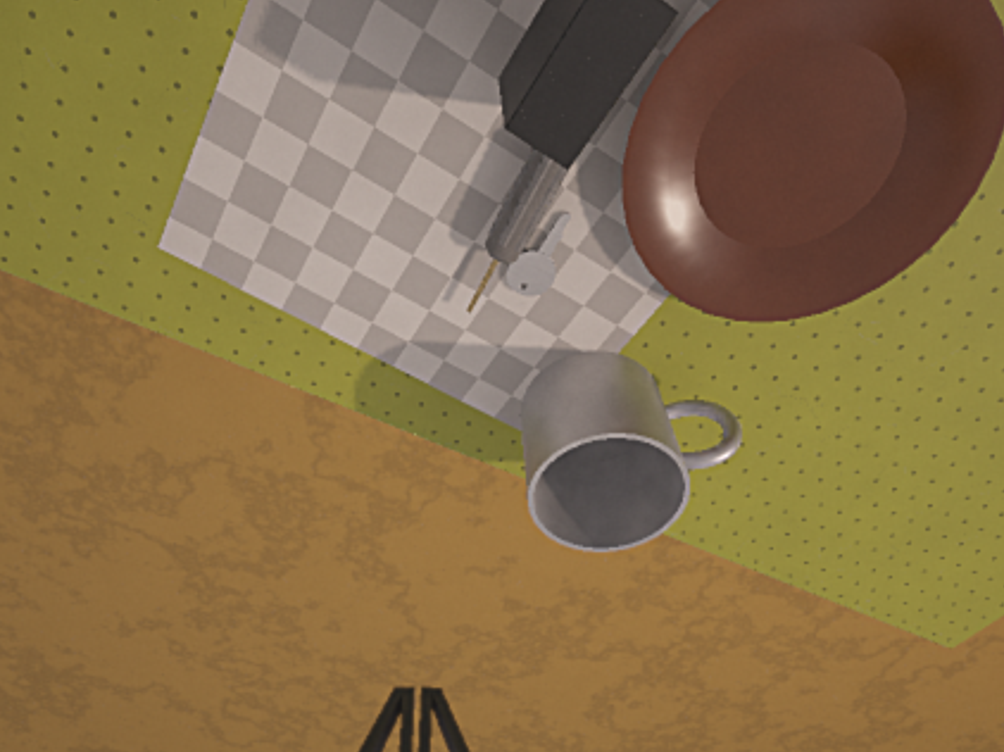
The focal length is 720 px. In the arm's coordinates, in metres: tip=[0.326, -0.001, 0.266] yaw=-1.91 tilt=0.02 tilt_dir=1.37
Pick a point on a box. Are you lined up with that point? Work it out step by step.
Box: at (579, 53)
Where the gripper would land: (454, 147)
Gap right in the image ≈ 0.047 m
Gap up in the image ≈ 0.060 m
Image right, in the arm's axes = (cos(yaw), sin(yaw)) = (cos(-1.91), sin(-1.91)) = (-0.333, -0.943)
Image up, in the arm's axes = (-sin(yaw), cos(yaw)) = (0.943, -0.333)
Move = gap right × image right + gap up × image up = 0.047 × (-0.333, -0.943) + 0.060 × (0.943, -0.333) = (0.041, -0.064) m
New position = tip + move = (0.326, -0.001) + (0.041, -0.064) = (0.367, -0.065) m
Distance to move = √(0.041² + (-0.064)²) = 0.076 m
Lined up (within 0.02 m)? 0.076 ≥ 0.02, so no
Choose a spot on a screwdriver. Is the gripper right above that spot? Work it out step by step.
Screwdriver: at (522, 212)
Where the gripper would land: (454, 147)
Gap right in the image ≈ 0.036 m
Gap up in the image ≈ -0.025 m
Image right, in the arm's axes = (cos(yaw), sin(yaw)) = (cos(-1.91), sin(-1.91)) = (-0.333, -0.943)
Image up, in the arm's axes = (-sin(yaw), cos(yaw)) = (0.943, -0.333)
Move = gap right × image right + gap up × image up = 0.036 × (-0.333, -0.943) + (-0.025) × (0.943, -0.333) = (-0.036, -0.026) m
New position = tip + move = (0.326, -0.001) + (-0.036, -0.026) = (0.290, -0.027) m
Distance to move = √((-0.036)² + (-0.026)²) = 0.044 m
Lined up (within 0.02 m)? 0.044 ≥ 0.02, so no
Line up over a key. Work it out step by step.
Key: at (536, 262)
Where the gripper would land: (454, 147)
Gap right in the image ≈ 0.048 m
Gap up in the image ≈ -0.061 m
Image right, in the arm's axes = (cos(yaw), sin(yaw)) = (cos(-1.91), sin(-1.91)) = (-0.333, -0.943)
Image up, in the arm's axes = (-sin(yaw), cos(yaw)) = (0.943, -0.333)
Move = gap right × image right + gap up × image up = 0.048 × (-0.333, -0.943) + (-0.061) × (0.943, -0.333) = (-0.074, -0.025) m
New position = tip + move = (0.326, -0.001) + (-0.074, -0.025) = (0.252, -0.026) m
Distance to move = √((-0.074)² + (-0.025)²) = 0.078 m
Already lined up (within 0.02 m)? 0.078 ≥ 0.02, so no
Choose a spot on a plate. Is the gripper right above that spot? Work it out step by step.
Plate: at (817, 132)
Where the gripper would land: (454, 147)
Gap right in the image ≈ 0.180 m
Gap up in the image ≈ 0.014 m
Image right, in the arm's axes = (cos(yaw), sin(yaw)) = (cos(-1.91), sin(-1.91)) = (-0.333, -0.943)
Image up, in the arm's axes = (-sin(yaw), cos(yaw)) = (0.943, -0.333)
Move = gap right × image right + gap up × image up = 0.180 × (-0.333, -0.943) + 0.014 × (0.943, -0.333) = (-0.047, -0.174) m
New position = tip + move = (0.326, -0.001) + (-0.047, -0.174) = (0.279, -0.175) m
Distance to move = √((-0.047)² + (-0.174)²) = 0.180 m
Lined up (within 0.02 m)? 0.180 ≥ 0.02, so no
